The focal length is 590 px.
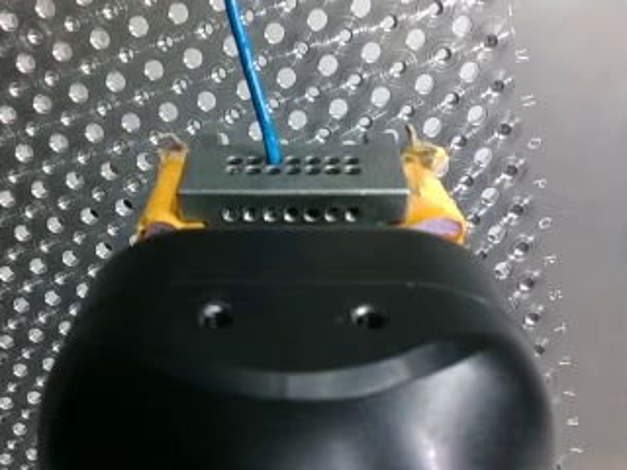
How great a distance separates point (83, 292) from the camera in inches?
12.67

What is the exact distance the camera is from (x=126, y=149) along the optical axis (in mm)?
293

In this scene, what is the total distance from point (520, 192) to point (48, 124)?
23.6 cm

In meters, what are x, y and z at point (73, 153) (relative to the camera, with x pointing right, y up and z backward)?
(-0.123, 0.042, -0.293)

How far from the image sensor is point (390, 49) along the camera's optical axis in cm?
27.1

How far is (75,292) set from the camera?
322 mm

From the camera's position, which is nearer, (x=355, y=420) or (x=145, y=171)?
(x=355, y=420)

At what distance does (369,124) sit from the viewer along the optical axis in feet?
0.934

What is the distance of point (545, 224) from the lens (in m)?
0.297

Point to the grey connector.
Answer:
[289,181]

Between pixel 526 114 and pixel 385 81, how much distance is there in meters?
0.066

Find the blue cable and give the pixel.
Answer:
[253,79]

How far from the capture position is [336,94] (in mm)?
279

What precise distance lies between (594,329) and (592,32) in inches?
5.85

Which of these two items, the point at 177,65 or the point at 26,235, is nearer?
the point at 177,65

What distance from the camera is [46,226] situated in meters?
0.308

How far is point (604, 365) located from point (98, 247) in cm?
27.8

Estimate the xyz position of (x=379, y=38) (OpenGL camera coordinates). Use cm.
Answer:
(2.9, 8.9, -27.0)

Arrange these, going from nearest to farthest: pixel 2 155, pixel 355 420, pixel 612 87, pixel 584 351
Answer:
pixel 355 420 → pixel 612 87 → pixel 2 155 → pixel 584 351
